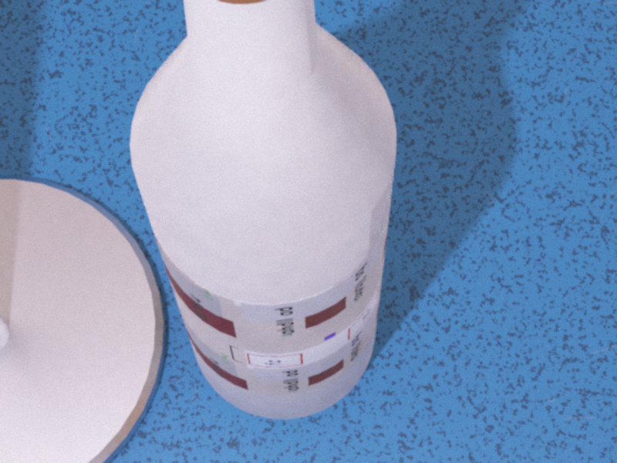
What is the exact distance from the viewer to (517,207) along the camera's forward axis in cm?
57.1

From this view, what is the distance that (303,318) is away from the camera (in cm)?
41.7

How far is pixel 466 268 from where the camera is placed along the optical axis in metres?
0.56

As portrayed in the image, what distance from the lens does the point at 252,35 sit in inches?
11.64

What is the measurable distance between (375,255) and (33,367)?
18.3 centimetres

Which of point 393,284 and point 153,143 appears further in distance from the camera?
point 393,284

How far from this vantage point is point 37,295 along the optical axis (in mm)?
545

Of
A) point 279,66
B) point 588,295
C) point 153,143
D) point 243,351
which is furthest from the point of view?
point 588,295

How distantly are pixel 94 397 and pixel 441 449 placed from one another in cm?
14.0

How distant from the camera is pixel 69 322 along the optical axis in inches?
21.27

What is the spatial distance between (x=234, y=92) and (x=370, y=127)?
0.05m

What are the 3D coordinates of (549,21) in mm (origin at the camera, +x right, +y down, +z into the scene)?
(109, -95, 604)

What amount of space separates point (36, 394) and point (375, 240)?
0.629 ft

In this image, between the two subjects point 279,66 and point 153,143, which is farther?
point 153,143

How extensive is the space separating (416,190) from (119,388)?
0.15 m

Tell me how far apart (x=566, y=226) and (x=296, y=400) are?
14.4 centimetres

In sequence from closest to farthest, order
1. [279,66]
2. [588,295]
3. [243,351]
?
[279,66] < [243,351] < [588,295]

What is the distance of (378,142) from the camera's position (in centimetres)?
36.6

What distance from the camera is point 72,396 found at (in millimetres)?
529

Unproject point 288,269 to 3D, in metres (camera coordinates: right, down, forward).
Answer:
(-0.005, 0.011, 0.373)

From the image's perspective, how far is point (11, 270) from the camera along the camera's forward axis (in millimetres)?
549

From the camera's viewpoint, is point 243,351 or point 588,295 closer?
point 243,351

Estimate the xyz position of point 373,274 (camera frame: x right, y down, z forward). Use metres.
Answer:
(0.021, 0.014, 0.433)
